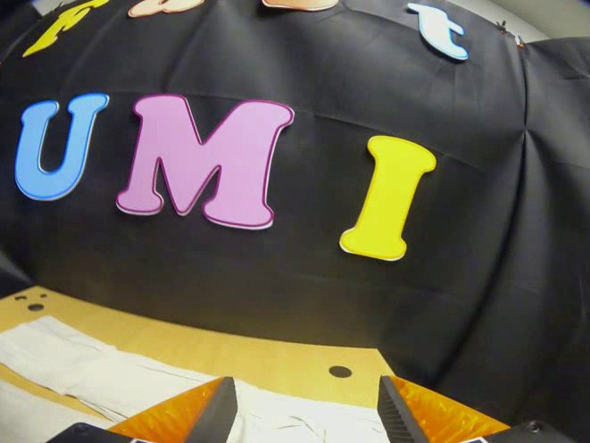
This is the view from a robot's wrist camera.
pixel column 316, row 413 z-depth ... 14.8 inches
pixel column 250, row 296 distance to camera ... 24.4 inches
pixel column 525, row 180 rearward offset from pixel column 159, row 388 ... 9.5 inches
